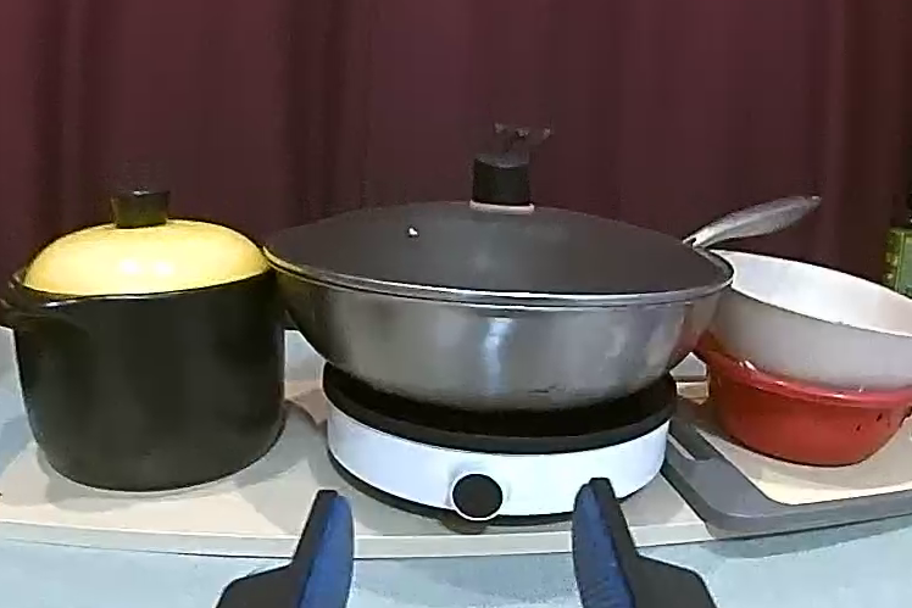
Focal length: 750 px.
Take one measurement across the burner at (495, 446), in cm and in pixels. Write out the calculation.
Actual size ≈ 22.9 cm
Edges: (329, 441), (664, 452)
Apparent size = √((664 - 329)² + (452 - 441)²) = 335 px
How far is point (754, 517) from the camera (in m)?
0.473
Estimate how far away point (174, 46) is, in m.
0.790
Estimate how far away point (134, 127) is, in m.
0.810
